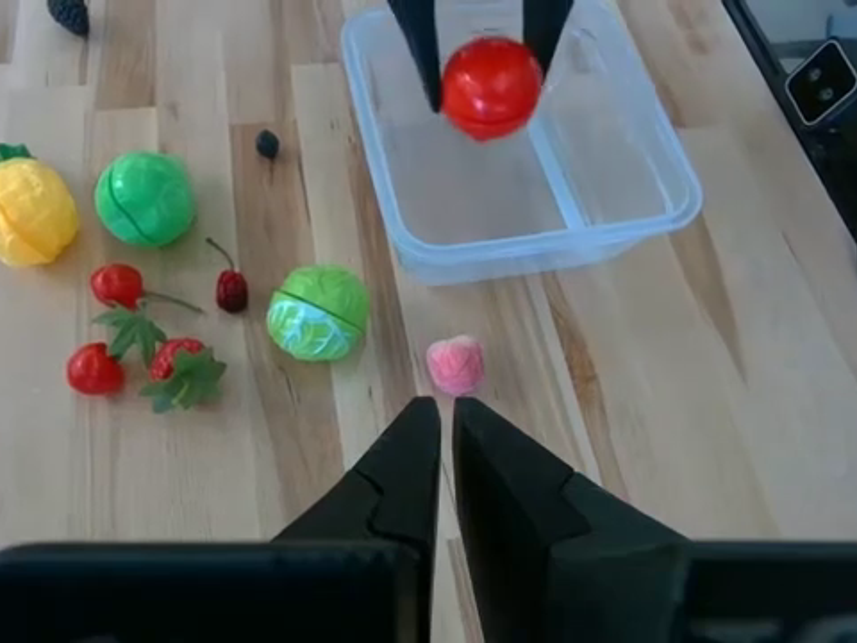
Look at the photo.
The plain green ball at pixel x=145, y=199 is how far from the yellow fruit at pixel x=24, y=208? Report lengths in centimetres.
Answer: Approximately 5.8 cm
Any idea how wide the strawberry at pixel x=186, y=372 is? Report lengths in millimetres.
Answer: Approximately 35 mm
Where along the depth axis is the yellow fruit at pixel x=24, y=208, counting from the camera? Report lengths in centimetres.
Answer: Approximately 28.9 cm
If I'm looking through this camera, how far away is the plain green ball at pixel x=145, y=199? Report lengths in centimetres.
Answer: Approximately 30.1 cm
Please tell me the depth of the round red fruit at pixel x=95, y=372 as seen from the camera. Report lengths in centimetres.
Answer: Approximately 28.4 cm
